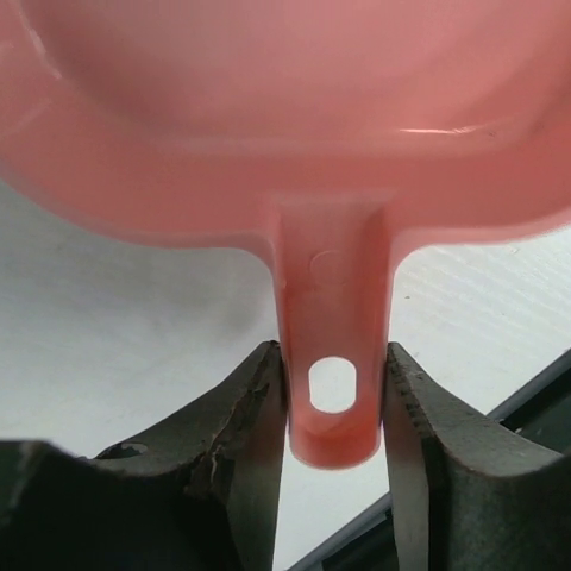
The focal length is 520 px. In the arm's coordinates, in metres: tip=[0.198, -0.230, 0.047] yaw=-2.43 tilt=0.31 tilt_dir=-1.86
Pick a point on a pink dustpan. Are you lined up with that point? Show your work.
Pink dustpan: at (327, 136)
Where the gripper would land: (315, 295)
Gap right in the picture ≈ 0.003 m
Gap up in the picture ≈ 0.059 m
Picture right, in the arm's axes = (cos(yaw), sin(yaw)) = (cos(-2.43), sin(-2.43)) = (-0.757, -0.653)
Picture up, in the arm's axes = (-sin(yaw), cos(yaw)) = (0.653, -0.757)
Move = gap right × picture right + gap up × picture up = 0.003 × (-0.757, -0.653) + 0.059 × (0.653, -0.757) = (0.036, -0.047) m
New position = tip + move = (0.198, -0.230) + (0.036, -0.047) = (0.234, -0.277) m
Length of the move = √(0.036² + (-0.047)²) = 0.059 m
Lined up (within 0.02 m)? 0.059 ≥ 0.02, so no
